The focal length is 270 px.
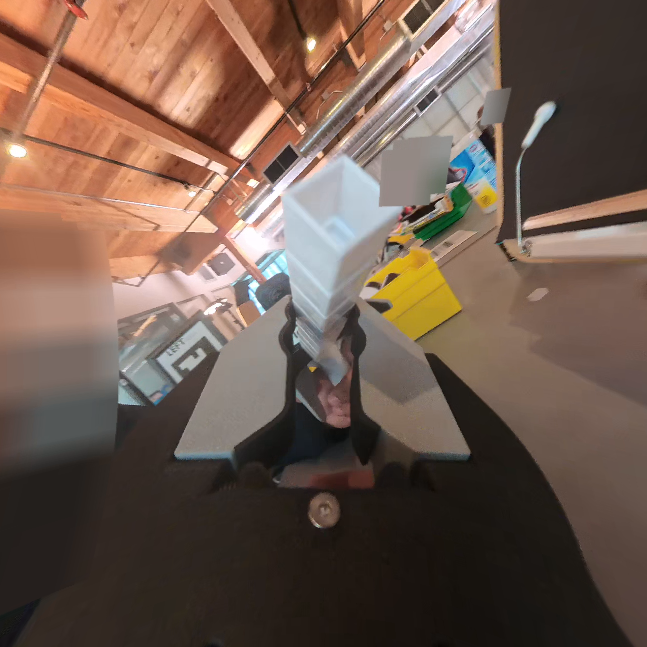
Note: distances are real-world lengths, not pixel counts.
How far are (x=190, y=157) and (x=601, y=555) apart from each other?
4210 mm

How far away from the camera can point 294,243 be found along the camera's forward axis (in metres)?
0.074

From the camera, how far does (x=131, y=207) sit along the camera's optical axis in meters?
3.761

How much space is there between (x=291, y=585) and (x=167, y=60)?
388.3 cm

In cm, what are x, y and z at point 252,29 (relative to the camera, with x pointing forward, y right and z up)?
(291.4, -76.1, 316.0)

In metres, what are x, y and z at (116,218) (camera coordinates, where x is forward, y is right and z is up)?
(3.465, -2.643, 1.344)

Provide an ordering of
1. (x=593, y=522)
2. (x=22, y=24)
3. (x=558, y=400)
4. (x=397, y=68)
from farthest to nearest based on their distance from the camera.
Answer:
(x=397, y=68), (x=22, y=24), (x=558, y=400), (x=593, y=522)

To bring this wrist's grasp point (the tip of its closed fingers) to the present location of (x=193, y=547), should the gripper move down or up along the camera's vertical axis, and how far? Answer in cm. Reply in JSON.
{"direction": "down", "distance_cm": 5.1}

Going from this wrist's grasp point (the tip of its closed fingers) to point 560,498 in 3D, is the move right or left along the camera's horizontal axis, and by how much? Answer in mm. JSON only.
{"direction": "right", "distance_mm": 128}

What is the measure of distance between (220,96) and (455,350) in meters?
4.373

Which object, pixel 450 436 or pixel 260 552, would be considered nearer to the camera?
pixel 260 552

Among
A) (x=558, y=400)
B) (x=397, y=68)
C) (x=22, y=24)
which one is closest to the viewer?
(x=558, y=400)

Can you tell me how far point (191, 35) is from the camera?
2.542 meters

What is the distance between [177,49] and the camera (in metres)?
2.552

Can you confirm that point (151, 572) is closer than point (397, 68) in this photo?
Yes

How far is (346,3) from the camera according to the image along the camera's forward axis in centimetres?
320.2

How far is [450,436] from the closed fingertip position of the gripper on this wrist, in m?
0.101

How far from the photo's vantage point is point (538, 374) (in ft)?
0.727

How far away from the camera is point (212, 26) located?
2.602m

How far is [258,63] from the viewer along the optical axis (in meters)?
2.869

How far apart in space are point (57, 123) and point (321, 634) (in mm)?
3743

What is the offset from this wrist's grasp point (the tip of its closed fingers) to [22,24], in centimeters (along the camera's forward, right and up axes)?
(162.0, -196.6, 193.6)

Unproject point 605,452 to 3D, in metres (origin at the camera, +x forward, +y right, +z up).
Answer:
(0.149, 0.155, -0.071)

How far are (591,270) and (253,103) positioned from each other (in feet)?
15.797

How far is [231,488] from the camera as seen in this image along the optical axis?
0.064 metres

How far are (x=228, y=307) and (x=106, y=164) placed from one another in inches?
92.61
